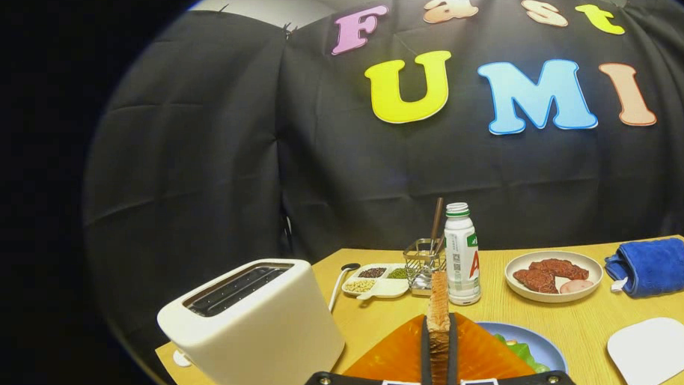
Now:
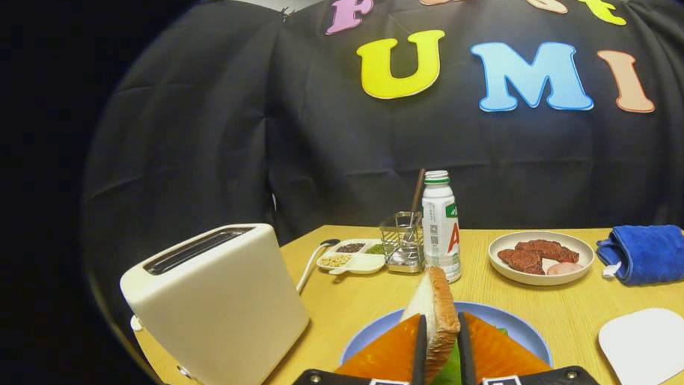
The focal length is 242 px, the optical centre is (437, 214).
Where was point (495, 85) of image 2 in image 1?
[503, 108]
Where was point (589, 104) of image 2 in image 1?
[593, 122]
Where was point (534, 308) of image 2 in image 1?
[550, 324]
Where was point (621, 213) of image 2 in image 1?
[628, 226]
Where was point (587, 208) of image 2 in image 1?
[595, 223]
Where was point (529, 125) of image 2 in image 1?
[537, 146]
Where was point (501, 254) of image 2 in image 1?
[516, 274]
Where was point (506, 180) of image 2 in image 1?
[517, 201]
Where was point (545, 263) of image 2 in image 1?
[558, 281]
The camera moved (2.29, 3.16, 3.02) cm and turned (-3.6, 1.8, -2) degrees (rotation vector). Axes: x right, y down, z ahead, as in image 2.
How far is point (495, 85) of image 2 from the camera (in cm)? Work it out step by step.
In image 1: (503, 108)
Lens distortion: too large to triangulate
Estimated depth ≈ 61.4 cm
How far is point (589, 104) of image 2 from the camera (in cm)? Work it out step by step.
In image 1: (593, 122)
Lens distortion: too large to triangulate
Estimated depth ≈ 55.2 cm
